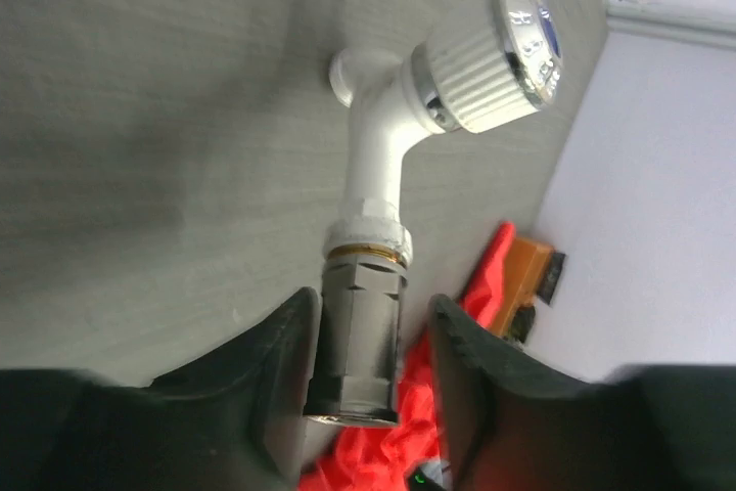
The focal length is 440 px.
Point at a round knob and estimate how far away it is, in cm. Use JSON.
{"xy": [490, 53], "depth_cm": 11.9}
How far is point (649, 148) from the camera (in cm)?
71.7
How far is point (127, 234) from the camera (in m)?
0.13
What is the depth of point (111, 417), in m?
0.04
